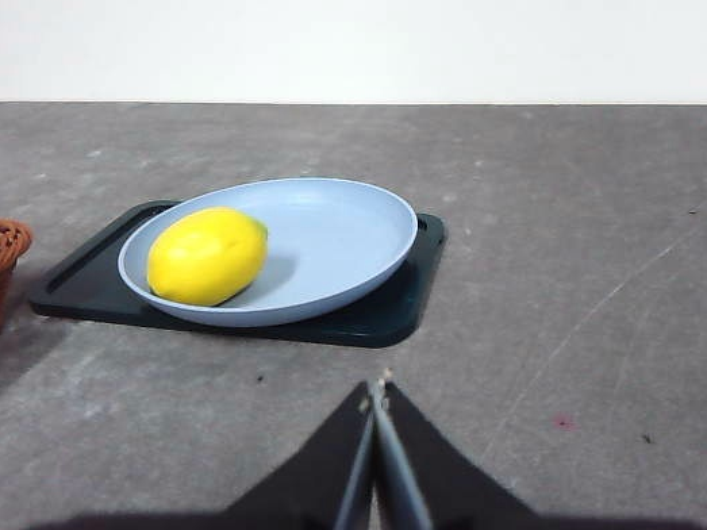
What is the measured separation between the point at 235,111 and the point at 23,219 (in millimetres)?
326

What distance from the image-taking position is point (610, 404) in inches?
11.59

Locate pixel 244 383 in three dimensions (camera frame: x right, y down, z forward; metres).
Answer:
(-0.060, 0.065, 0.333)

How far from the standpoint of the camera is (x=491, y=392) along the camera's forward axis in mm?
309

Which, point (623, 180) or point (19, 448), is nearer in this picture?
point (19, 448)

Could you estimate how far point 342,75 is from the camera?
0.775m

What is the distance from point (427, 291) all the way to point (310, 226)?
11.7cm

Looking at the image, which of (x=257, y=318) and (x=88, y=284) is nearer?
(x=257, y=318)

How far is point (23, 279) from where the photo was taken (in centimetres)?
45.3

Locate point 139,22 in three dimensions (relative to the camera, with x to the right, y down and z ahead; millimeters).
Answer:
(-275, -313, 810)

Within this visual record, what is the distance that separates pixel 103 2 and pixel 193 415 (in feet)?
2.260

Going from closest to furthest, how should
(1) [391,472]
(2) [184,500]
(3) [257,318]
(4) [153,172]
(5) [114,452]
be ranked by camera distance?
(1) [391,472], (2) [184,500], (5) [114,452], (3) [257,318], (4) [153,172]

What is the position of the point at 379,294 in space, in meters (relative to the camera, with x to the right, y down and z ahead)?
(0.016, 0.019, 0.386)

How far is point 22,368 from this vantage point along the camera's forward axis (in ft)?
1.188

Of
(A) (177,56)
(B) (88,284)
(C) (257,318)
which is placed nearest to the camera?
(C) (257,318)

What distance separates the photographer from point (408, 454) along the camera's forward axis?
0.095 metres

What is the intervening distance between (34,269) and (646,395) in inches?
16.59

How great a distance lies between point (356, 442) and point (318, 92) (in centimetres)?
74.0

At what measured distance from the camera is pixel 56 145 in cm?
72.2

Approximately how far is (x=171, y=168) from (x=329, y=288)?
1.035 feet

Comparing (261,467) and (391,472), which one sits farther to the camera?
(261,467)

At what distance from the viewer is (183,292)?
352mm

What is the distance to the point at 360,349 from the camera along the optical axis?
35.0 centimetres
